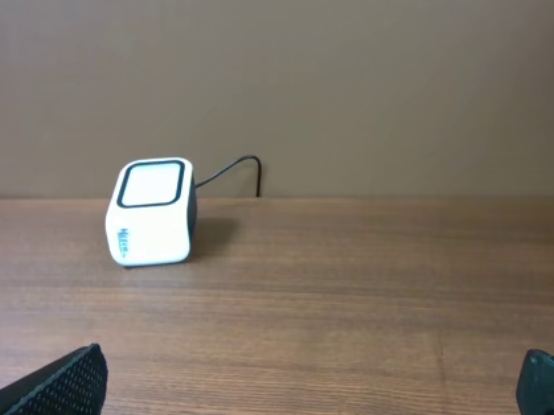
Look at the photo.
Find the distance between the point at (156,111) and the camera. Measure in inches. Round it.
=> 25
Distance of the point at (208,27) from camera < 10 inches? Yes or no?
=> No.
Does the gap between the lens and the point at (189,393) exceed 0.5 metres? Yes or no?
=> No.
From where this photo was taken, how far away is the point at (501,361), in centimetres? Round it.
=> 32
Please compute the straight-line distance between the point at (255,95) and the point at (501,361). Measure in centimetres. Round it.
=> 44
